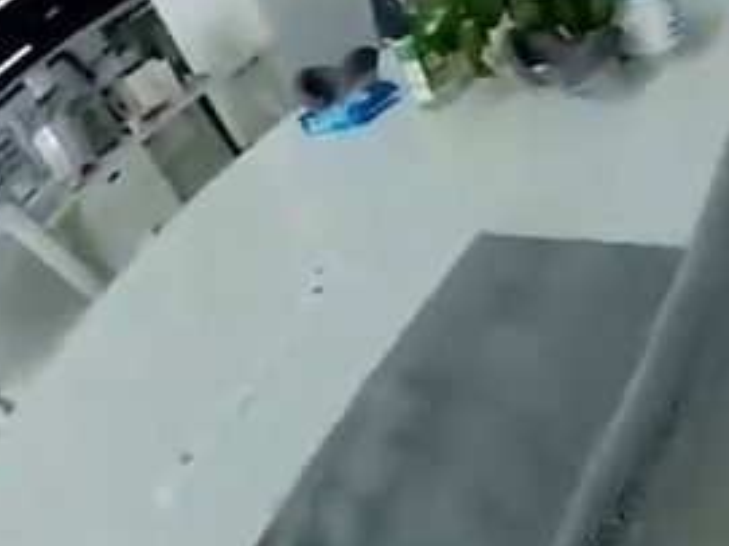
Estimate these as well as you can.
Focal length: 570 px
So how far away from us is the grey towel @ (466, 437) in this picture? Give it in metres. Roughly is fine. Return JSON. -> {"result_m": 0.33}
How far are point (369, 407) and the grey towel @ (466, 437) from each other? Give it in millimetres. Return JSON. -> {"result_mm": 84}
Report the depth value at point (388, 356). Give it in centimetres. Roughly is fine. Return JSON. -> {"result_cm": 42}
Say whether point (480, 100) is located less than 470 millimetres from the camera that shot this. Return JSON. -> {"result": false}
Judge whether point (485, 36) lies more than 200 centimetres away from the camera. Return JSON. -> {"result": false}
